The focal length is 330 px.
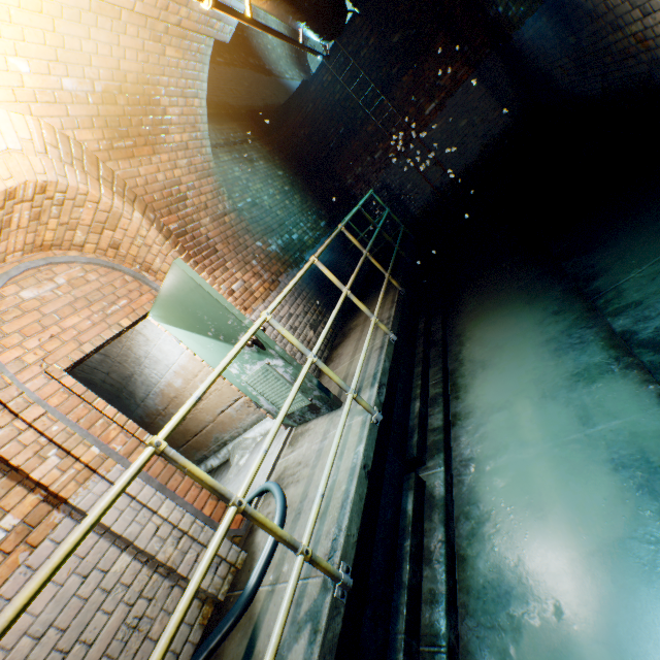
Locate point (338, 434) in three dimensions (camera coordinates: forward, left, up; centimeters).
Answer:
(240, -6, -76)

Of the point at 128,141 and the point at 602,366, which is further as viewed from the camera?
the point at 128,141

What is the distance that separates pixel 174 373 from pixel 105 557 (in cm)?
266

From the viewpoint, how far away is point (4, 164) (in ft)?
7.74

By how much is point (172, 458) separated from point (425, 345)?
3739 mm

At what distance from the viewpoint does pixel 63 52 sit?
260 cm

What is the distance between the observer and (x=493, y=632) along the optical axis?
6.46ft

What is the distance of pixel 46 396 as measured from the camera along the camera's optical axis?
2.65 meters

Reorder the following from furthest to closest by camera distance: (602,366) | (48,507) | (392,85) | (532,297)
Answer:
(392,85)
(532,297)
(602,366)
(48,507)

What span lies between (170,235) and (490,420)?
156 inches

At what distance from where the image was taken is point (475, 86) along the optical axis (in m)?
7.06

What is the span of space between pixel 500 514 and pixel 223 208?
4.95m

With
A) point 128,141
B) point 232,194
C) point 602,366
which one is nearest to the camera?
point 602,366

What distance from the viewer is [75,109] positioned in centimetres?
284

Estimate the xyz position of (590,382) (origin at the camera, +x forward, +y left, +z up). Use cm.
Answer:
(264, -208, -42)

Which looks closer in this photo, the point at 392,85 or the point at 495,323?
the point at 495,323

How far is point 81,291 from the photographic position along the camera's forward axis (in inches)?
129

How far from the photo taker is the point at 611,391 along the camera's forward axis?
2.46 m

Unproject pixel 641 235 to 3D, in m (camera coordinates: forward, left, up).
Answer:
(3.07, -2.90, 0.88)

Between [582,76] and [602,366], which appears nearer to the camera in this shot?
[602,366]

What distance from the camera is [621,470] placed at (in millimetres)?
2057

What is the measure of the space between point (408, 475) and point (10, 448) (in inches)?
117

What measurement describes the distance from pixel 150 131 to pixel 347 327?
145 inches
